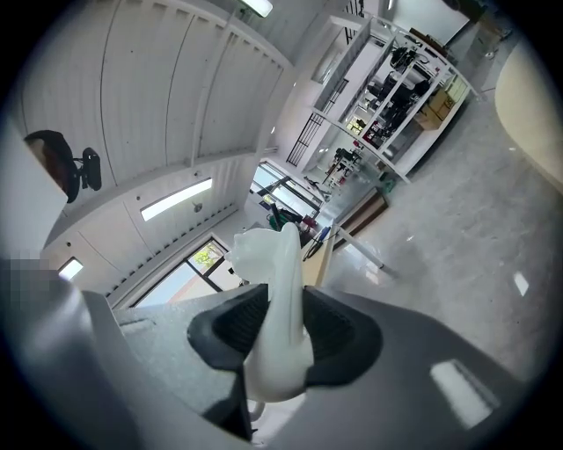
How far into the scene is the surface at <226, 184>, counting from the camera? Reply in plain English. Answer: About 2.96m.
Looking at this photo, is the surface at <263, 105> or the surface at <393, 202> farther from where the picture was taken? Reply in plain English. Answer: That would be the surface at <263, 105>.
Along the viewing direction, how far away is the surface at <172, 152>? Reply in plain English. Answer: The depth is 1.34m.
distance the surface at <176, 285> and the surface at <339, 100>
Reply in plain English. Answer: Somewhere around 9.10m.
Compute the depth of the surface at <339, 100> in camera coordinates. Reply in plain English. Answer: Maybe 4.82m.
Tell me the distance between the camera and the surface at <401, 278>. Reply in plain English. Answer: Depth: 0.86m.
